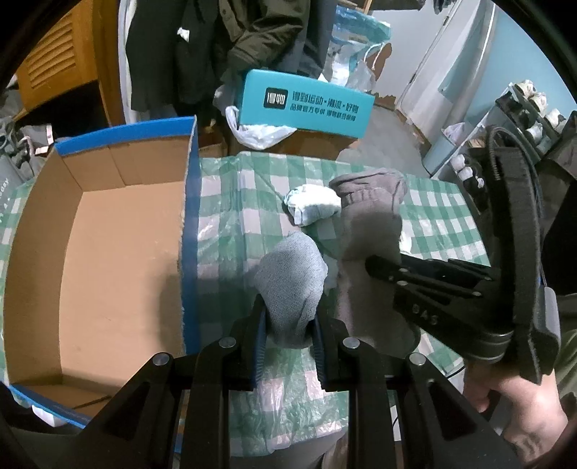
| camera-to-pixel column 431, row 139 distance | 134.1 cm |
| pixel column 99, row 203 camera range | 24.5 cm |
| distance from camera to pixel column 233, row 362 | 7.0 cm |
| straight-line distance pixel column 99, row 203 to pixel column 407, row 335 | 44.2 cm |
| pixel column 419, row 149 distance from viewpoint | 132.9 cm |
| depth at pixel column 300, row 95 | 43.3 cm |
